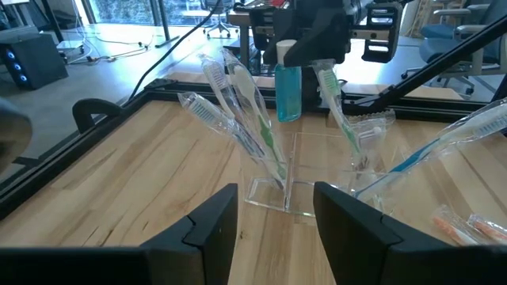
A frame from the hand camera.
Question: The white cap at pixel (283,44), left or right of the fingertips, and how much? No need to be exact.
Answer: That's 19 millimetres to the right.

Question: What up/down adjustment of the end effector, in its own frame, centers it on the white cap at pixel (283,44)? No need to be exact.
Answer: The gripper's vertical error to the white cap at pixel (283,44), expressed in its own frame, is 62 millimetres up.

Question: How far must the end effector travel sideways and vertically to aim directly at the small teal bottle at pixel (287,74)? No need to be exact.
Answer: 24 millimetres to the right and 32 millimetres up, then it's aligned.

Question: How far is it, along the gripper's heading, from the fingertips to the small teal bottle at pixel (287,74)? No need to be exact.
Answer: Approximately 189 millimetres.

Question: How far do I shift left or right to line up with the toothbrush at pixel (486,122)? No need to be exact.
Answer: It comes to 189 millimetres to the right.

